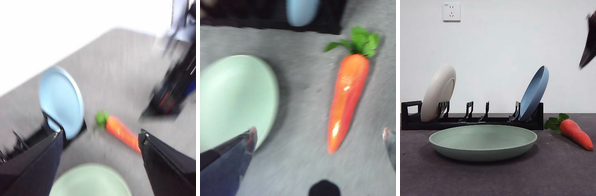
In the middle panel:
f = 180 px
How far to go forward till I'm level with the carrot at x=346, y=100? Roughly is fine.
12 cm

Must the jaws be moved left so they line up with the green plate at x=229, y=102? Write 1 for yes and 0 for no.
1

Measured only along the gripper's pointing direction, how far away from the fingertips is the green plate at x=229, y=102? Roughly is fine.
20 cm

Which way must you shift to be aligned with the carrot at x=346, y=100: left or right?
right

